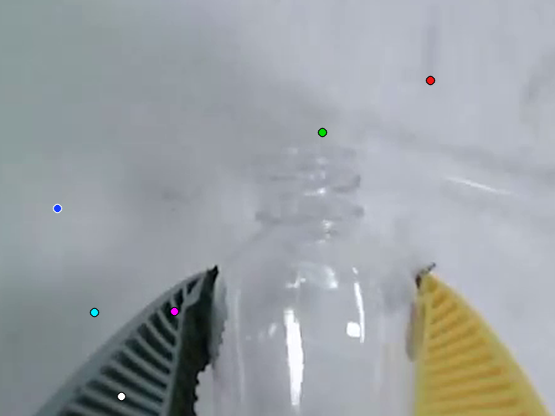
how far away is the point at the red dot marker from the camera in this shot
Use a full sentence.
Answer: Looking through the camera, the point at the red dot marker is about 147 millimetres away.
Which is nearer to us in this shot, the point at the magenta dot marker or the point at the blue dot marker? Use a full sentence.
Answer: Checking the point at the magenta dot marker against the point at the blue dot marker, the one with less depth is the point at the magenta dot marker.
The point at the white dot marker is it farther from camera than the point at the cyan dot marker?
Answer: No
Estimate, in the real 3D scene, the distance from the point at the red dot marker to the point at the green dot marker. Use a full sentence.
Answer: The actual distance between the point at the red dot marker and the point at the green dot marker is close to 31 millimetres.
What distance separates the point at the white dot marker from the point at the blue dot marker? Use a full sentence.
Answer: The estimated distance from the point at the blue dot marker to the point at the white dot marker is 89 millimetres.
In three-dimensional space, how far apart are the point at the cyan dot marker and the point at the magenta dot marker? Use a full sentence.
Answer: The distance separating the point at the cyan dot marker and the point at the magenta dot marker is roughly 67 millimetres.
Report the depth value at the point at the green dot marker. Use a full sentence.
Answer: The image puts the point at the green dot marker at a depth of 153 millimetres.
